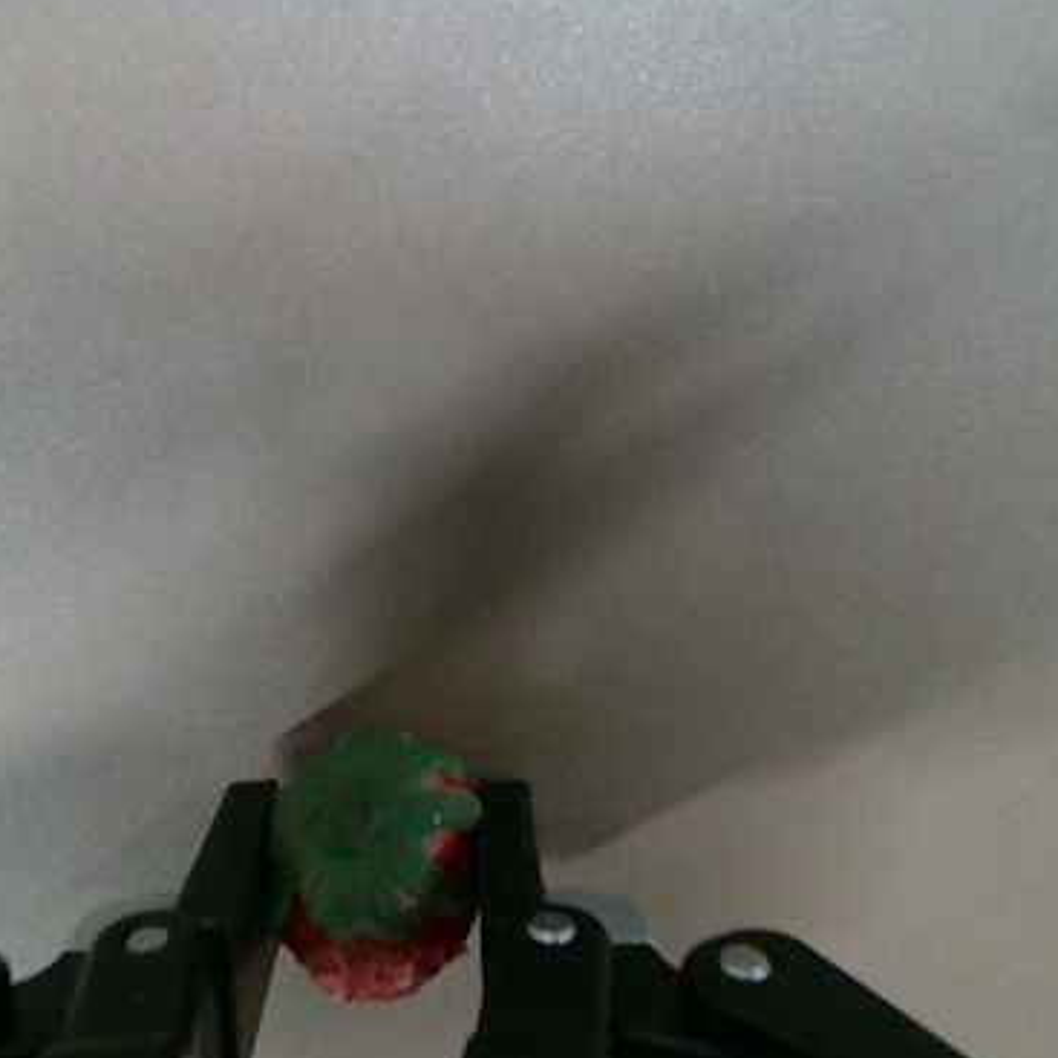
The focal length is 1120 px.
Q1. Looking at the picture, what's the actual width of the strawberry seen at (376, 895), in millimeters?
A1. Around 25mm across.

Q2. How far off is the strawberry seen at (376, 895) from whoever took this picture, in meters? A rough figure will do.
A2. Roughly 0.13m.

